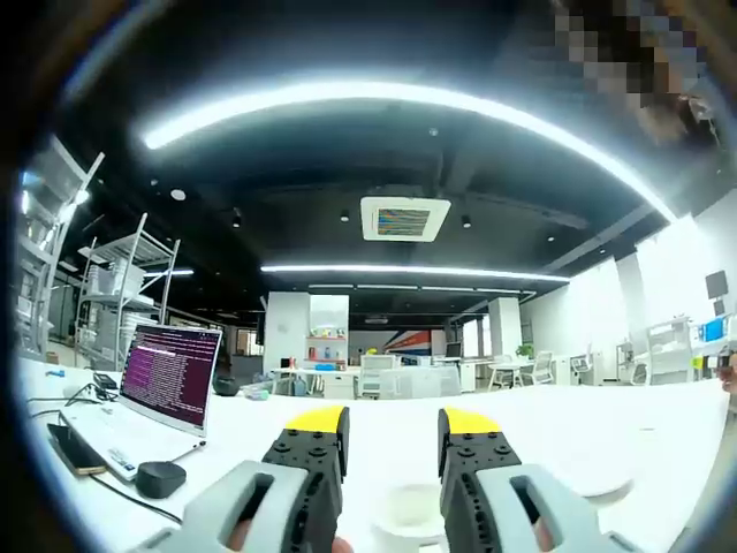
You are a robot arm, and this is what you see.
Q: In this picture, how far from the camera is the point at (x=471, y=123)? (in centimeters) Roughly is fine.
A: 156
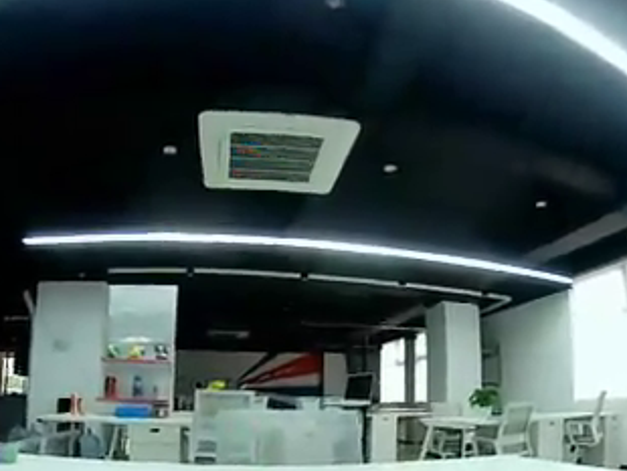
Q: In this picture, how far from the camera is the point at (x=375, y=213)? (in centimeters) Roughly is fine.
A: 394
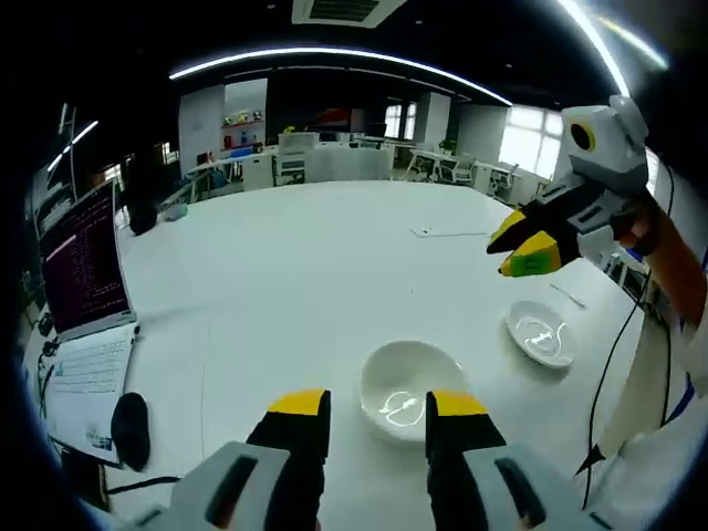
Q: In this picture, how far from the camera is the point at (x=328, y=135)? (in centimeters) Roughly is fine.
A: 455
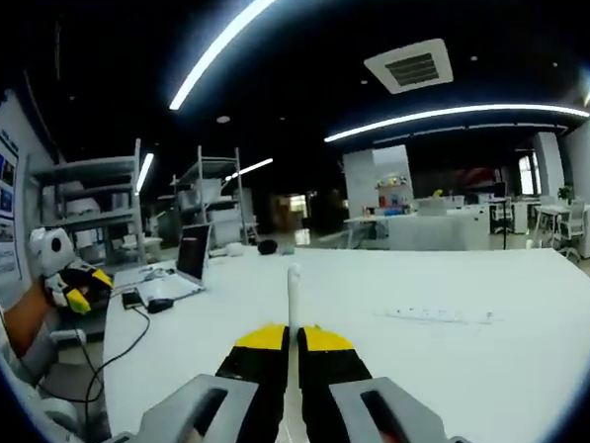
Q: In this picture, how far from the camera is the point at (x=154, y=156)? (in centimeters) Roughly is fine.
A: 372
